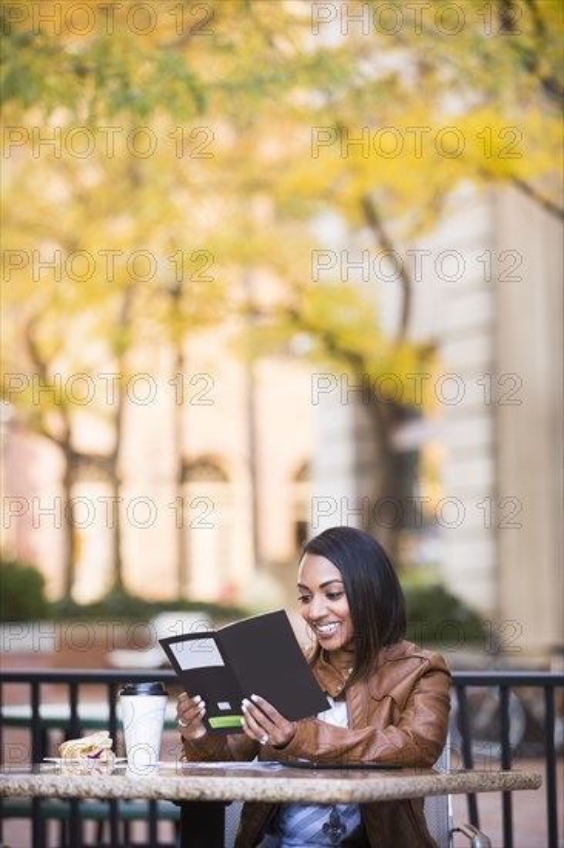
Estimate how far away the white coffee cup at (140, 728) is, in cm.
749.1
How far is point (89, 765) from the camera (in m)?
7.510
